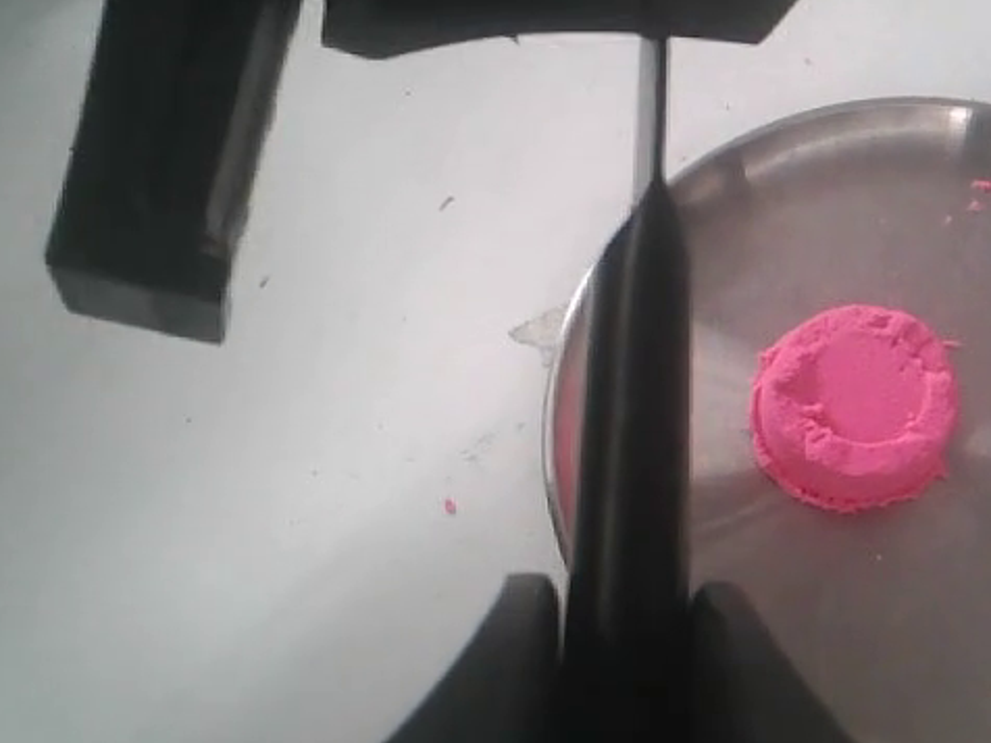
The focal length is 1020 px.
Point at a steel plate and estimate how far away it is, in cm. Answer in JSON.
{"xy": [969, 621], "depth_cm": 33.3}
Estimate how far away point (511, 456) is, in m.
0.381
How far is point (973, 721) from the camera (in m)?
0.320
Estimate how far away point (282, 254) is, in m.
0.430
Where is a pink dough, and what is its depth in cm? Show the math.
Position in the image: (852, 417)
Opposite edges: (752, 407), (956, 407)
Size in pixels = 956 − 752 = 204 px
Real size ≈ 6.7 cm
Distance from the camera = focal length × real size ÷ size in pixels = 1020 × 6.7 ÷ 204 = 33.5 cm
